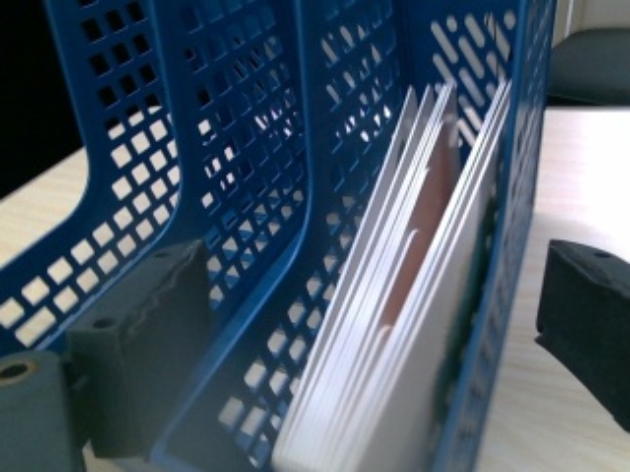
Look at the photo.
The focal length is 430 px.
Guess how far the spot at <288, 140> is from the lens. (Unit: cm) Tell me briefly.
The spot at <288, 140> sits about 31.8 cm away.
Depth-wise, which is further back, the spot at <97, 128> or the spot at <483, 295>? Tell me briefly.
The spot at <97, 128> is farther.
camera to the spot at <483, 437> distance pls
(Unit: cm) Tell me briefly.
Depth: 19.9 cm.
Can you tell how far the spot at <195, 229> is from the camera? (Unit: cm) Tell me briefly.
The camera is 25.1 cm from the spot at <195, 229>.
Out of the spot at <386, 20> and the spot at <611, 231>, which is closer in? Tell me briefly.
The spot at <386, 20> is closer.
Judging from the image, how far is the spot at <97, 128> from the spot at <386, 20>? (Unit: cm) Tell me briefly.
~19.2 cm
